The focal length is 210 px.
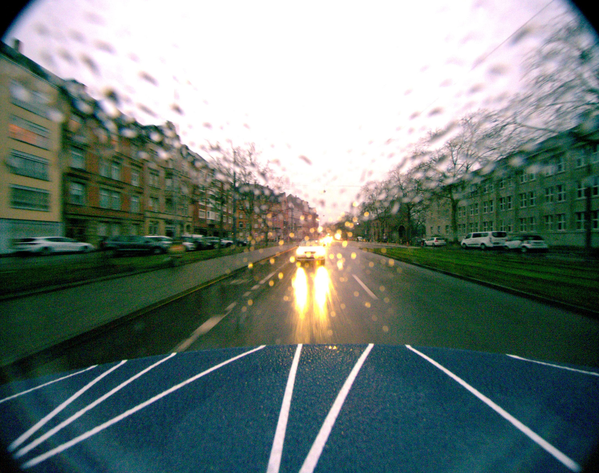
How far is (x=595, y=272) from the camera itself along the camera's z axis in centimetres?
799

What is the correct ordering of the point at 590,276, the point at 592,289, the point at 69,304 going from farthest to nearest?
the point at 590,276, the point at 592,289, the point at 69,304

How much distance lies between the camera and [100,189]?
2311 centimetres

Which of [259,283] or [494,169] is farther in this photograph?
[494,169]

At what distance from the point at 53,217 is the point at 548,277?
33122mm

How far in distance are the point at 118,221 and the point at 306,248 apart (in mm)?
25150

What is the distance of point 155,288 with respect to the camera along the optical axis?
6400mm

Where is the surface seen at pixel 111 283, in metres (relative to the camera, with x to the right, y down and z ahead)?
(-5.99, 1.41, 6.65)

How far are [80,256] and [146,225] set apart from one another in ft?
47.8

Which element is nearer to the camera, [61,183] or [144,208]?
[61,183]

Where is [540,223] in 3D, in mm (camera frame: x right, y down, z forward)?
(31074, -2021, 27263)

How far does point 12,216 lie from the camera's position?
646 inches

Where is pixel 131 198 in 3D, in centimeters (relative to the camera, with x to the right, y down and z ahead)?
(-2173, -517, 2699)

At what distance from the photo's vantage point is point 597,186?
21.9 m

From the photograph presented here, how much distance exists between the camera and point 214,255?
50.0 feet

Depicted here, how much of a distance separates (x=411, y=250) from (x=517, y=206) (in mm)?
24093

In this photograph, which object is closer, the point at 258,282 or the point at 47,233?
the point at 258,282

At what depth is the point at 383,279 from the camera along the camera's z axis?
7.69m

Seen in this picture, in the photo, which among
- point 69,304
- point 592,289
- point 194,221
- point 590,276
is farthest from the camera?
point 194,221

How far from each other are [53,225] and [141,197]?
10573 mm

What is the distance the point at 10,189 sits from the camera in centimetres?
1634

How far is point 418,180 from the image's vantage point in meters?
33.5

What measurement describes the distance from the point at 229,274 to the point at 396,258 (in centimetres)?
1017
